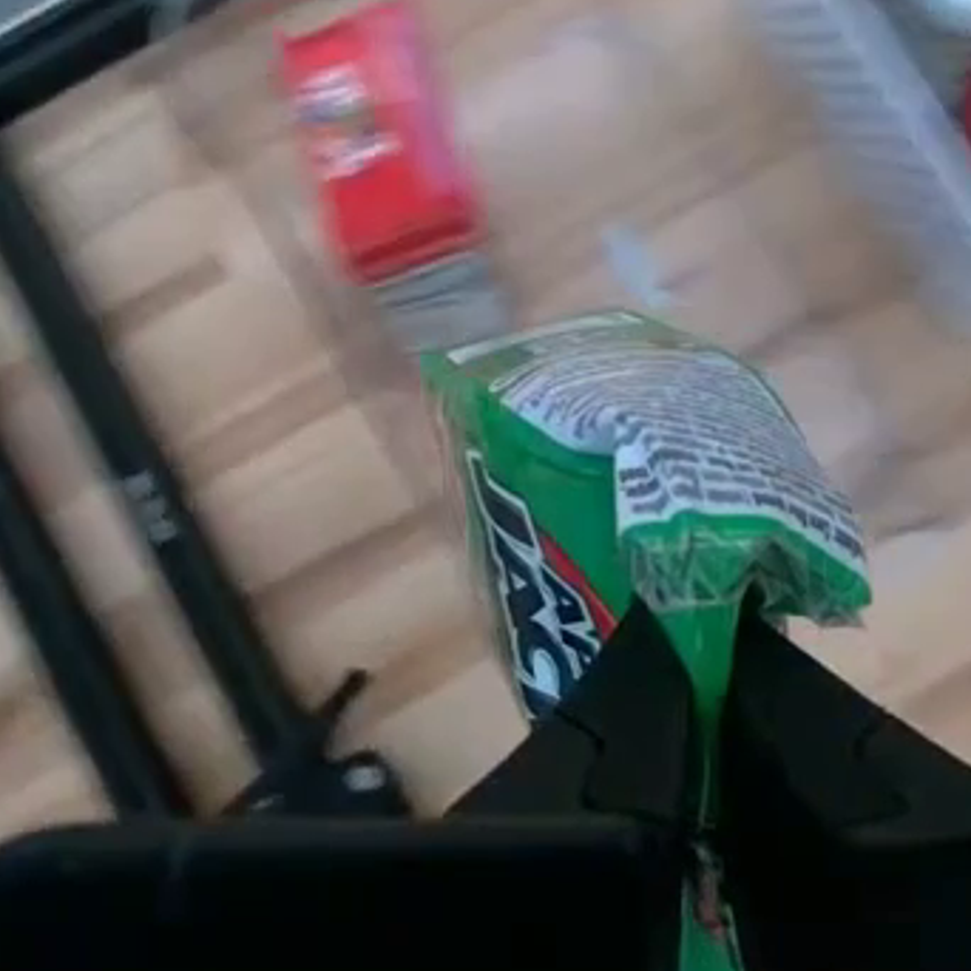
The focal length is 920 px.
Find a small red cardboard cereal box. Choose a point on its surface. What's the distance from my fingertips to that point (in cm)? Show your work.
Where the fingertips would meet: at (694, 649), depth ≈ 11.0 cm
Small red cardboard cereal box: at (396, 183), depth ≈ 23.4 cm
Forward = object depth - fingertip depth = 23.4 - 11.0 = 12.4 cm
Right of the fingertips ≈ -6.5 cm
Down from the fingertips ≈ -9.7 cm
Distance = sqrt(forward^2 + right^2 + down^2) = sqrt(12.4^2 + (-6.5)^2 + (-9.7)^2) = 17.0 cm
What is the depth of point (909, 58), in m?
0.282
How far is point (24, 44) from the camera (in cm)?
35.5
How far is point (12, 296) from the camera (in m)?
0.353
